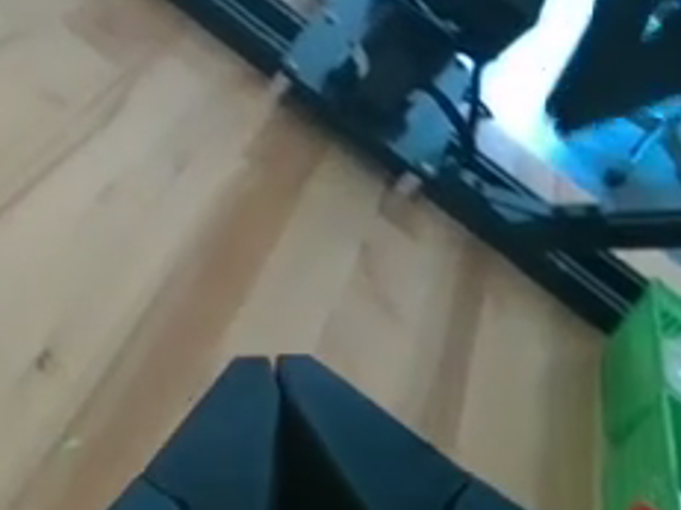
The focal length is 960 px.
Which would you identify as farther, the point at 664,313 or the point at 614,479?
the point at 664,313

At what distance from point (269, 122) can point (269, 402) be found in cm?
52.5

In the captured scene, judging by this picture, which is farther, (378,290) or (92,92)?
(378,290)

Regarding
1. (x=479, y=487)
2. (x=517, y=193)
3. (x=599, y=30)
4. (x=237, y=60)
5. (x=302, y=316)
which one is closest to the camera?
(x=479, y=487)

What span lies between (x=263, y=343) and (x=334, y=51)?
0.877ft

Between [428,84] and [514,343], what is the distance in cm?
17.7

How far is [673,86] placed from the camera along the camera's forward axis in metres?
0.233

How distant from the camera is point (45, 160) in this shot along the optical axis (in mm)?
452

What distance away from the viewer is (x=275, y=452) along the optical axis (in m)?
0.081

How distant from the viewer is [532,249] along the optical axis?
2.196ft

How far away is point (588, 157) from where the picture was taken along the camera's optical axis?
337.8 cm

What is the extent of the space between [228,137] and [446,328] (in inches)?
6.69

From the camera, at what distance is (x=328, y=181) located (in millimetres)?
603

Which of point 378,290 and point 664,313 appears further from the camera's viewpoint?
point 664,313

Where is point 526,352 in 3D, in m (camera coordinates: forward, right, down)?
(0.608, 0.111, 0.059)

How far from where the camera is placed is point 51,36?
523 millimetres

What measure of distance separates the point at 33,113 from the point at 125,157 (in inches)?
2.08

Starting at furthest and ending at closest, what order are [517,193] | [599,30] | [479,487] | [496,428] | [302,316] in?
1. [517,193]
2. [496,428]
3. [302,316]
4. [599,30]
5. [479,487]

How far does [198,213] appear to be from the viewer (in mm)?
499

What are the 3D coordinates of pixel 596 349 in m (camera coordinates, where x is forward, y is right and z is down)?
(0.668, 0.167, 0.062)

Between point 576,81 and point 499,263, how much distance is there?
1.484ft

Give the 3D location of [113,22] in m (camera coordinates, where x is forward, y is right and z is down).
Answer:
(0.573, -0.140, -0.144)

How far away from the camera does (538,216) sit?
665 mm
